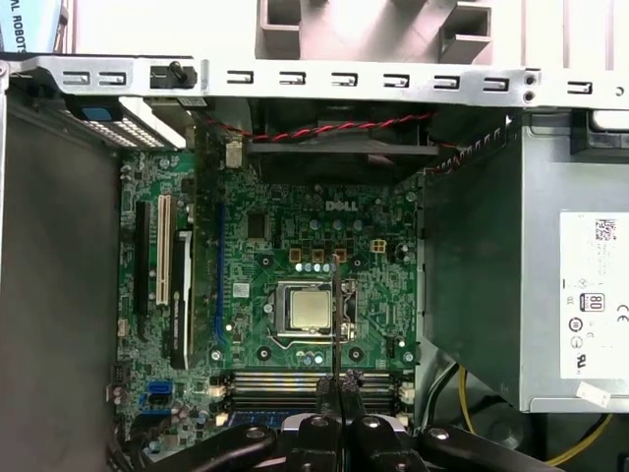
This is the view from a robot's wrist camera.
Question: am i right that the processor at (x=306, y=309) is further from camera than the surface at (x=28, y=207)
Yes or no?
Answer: Yes.

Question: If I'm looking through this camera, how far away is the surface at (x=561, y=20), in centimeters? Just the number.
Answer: 34.1

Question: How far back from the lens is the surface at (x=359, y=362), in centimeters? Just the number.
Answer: 32.1

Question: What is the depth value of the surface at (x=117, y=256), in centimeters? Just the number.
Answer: 31.6

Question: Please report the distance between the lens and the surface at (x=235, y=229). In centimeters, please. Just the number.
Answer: 31.9

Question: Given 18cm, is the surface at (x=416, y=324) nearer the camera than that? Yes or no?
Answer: No.

